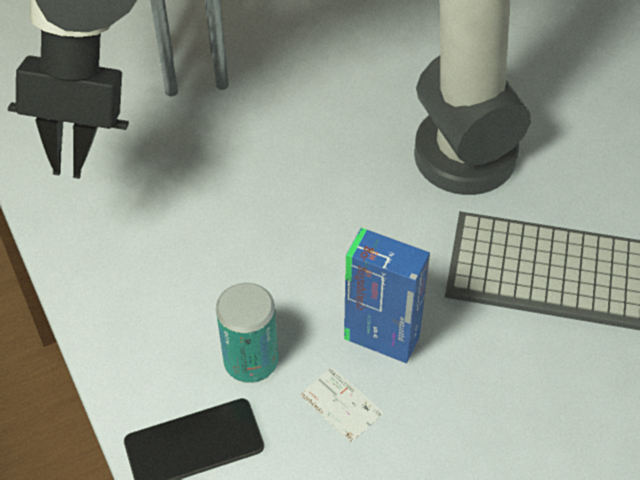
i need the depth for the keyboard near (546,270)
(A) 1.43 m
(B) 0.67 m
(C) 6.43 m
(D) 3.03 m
A

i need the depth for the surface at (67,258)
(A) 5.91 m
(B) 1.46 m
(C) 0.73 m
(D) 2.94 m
B

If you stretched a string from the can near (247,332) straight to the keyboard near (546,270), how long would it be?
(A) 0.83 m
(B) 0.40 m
B

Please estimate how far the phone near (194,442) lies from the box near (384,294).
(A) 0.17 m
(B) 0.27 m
B

